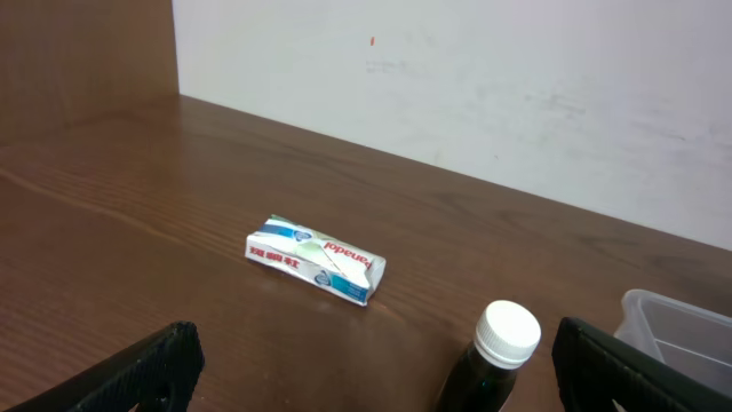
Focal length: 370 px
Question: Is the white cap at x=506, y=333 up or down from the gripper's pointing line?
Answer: down

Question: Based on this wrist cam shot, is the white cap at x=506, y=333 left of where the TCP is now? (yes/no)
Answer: No.

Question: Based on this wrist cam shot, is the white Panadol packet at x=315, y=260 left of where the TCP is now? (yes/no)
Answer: Yes.

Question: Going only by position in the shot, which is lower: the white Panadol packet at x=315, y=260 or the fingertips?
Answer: The fingertips.

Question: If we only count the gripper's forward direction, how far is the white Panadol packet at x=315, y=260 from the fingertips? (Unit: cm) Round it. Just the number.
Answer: 20

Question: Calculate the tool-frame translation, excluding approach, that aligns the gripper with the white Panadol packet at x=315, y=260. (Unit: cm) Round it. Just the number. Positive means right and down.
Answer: -5, 11

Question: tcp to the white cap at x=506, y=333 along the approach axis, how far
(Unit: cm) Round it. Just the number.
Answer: 7

